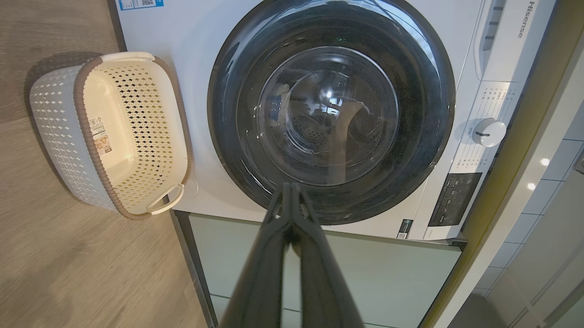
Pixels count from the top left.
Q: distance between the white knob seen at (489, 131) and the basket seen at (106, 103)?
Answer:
roughly 31 in
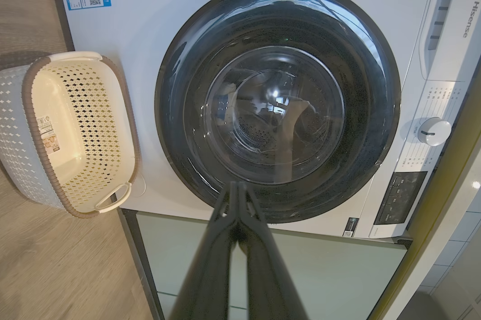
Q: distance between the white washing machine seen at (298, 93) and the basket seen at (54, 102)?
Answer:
roughly 21 in
